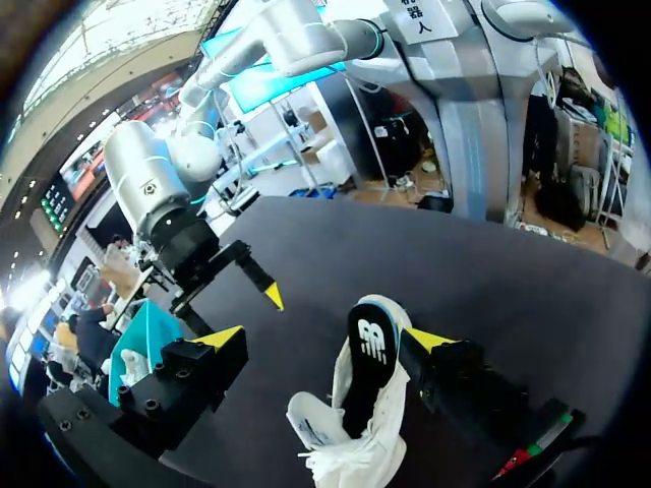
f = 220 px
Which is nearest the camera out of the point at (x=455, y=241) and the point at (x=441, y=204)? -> The point at (x=455, y=241).
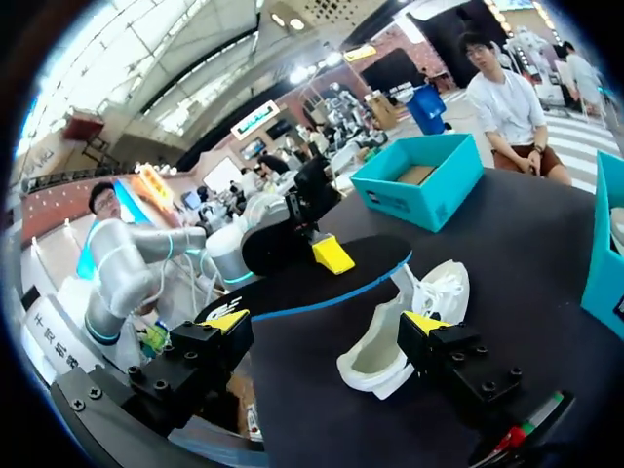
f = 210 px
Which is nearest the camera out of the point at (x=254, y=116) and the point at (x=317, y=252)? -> The point at (x=317, y=252).
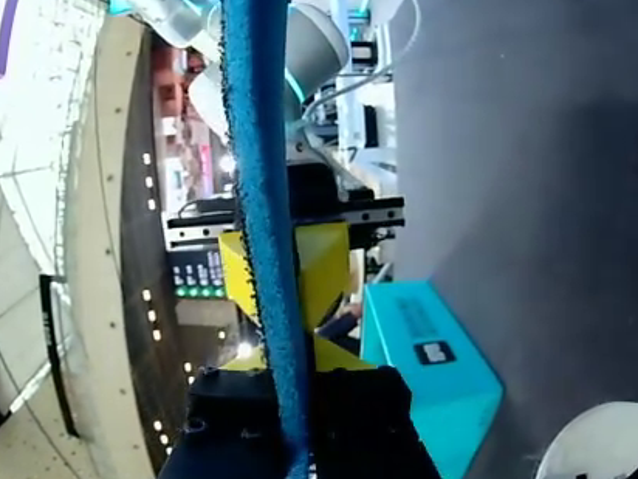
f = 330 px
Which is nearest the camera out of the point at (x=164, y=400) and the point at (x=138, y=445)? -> The point at (x=138, y=445).
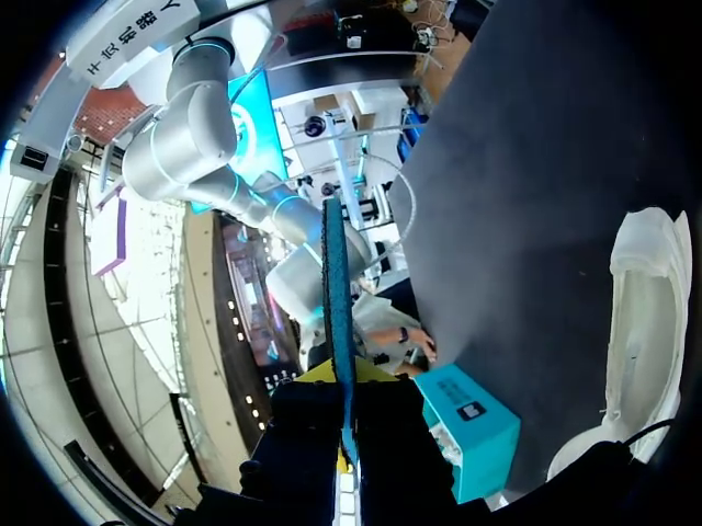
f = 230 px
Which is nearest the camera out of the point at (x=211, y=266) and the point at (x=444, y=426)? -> The point at (x=444, y=426).
